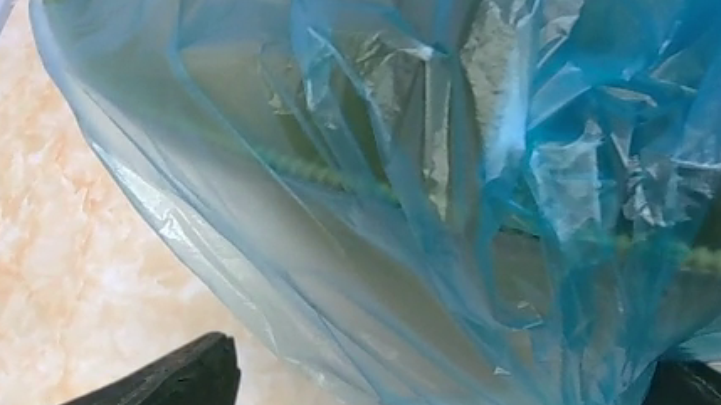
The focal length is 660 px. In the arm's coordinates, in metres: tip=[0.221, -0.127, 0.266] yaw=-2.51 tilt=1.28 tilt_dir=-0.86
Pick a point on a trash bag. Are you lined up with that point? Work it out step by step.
Trash bag: at (506, 135)
Going straight down, the gripper lands at: (424, 347)
Offset right in the image ≈ 0.028 m
Offset up in the image ≈ 0.014 m
Image right, in the arm's axes = (cos(yaw), sin(yaw)) = (cos(-2.51), sin(-2.51)) = (-0.807, -0.590)
Image up, in the arm's axes = (-sin(yaw), cos(yaw)) = (0.590, -0.807)
Move = offset right · image right + offset up · image up = 0.028 · (-0.807, -0.590) + 0.014 · (0.590, -0.807) = (-0.014, -0.028) m
Target = tip + move = (0.221, -0.127) + (-0.014, -0.028) = (0.207, -0.155) m
Distance to move = √((-0.014)² + (-0.028)²) = 0.031 m
Lined up (within 0.02 m)? 0.031 ≥ 0.02, so no
